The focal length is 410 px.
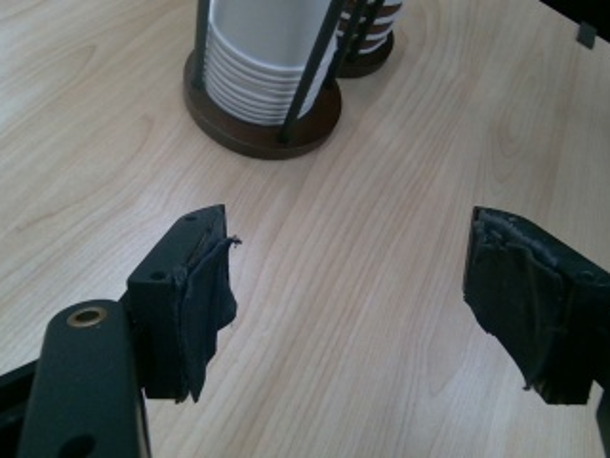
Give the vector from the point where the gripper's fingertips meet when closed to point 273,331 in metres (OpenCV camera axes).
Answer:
(-0.027, 0.046, 0.100)

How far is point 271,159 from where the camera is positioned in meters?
0.26

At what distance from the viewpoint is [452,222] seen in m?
0.28

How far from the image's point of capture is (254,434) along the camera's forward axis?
0.19 metres

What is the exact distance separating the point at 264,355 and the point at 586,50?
19.01 inches

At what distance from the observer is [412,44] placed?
14.36 inches

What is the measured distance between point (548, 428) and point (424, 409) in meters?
0.08

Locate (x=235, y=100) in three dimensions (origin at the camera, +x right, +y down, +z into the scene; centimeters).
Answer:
(-4.1, -7.6, 24.3)

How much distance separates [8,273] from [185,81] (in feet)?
0.48

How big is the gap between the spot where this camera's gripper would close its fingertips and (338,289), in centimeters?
12.4

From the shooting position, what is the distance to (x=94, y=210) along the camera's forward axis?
0.710 feet

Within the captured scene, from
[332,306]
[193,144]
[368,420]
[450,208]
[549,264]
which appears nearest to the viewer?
[549,264]

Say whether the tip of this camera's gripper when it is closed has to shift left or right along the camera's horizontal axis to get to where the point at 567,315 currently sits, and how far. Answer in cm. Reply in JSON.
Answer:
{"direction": "right", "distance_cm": 3.5}

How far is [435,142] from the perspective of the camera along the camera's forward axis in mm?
312

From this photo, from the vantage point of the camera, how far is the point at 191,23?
0.30 metres

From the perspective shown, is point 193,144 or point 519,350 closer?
point 519,350

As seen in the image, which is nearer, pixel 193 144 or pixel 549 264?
pixel 549 264

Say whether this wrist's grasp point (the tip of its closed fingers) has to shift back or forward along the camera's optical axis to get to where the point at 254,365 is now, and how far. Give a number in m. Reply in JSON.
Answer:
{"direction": "forward", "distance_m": 0.089}

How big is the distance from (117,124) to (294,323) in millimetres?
156

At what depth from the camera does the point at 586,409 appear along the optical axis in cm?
24.2

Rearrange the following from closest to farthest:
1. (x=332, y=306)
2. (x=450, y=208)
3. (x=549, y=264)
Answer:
(x=549, y=264), (x=332, y=306), (x=450, y=208)

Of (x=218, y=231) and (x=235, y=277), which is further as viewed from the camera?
(x=235, y=277)

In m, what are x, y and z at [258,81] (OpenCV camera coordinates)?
(-0.026, -0.082, 0.228)

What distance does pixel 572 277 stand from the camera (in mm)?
71

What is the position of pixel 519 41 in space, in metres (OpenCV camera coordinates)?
(0.220, -0.192, 0.419)

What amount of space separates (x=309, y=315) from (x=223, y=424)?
6.7 centimetres
